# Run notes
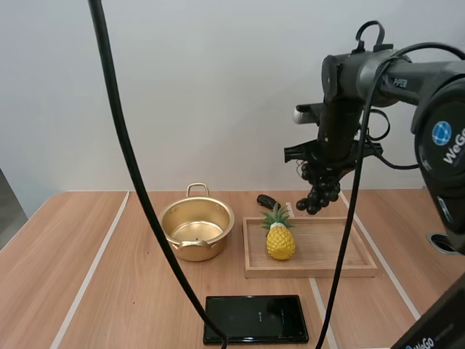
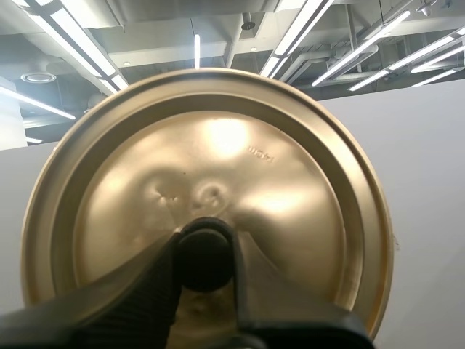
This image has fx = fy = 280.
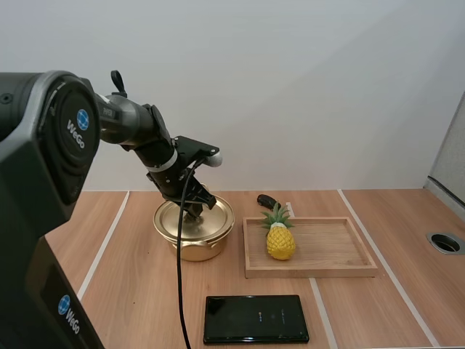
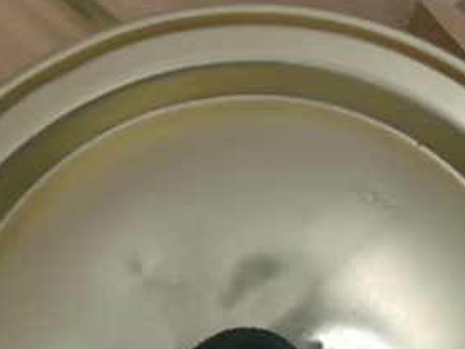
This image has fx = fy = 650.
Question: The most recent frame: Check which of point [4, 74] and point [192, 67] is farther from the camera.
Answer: Point [4, 74]

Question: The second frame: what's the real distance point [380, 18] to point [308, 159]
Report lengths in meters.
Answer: 4.06 m

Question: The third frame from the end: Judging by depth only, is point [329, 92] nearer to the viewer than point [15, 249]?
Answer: No

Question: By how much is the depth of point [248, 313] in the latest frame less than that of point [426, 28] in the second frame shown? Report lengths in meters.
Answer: 3.59 m

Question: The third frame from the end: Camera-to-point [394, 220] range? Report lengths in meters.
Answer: 0.52 m

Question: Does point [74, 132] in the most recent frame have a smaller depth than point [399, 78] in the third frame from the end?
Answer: Yes

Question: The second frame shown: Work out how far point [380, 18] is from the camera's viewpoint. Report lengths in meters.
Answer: 3.35 m

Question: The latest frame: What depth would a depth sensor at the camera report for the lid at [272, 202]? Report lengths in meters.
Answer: 0.15 m

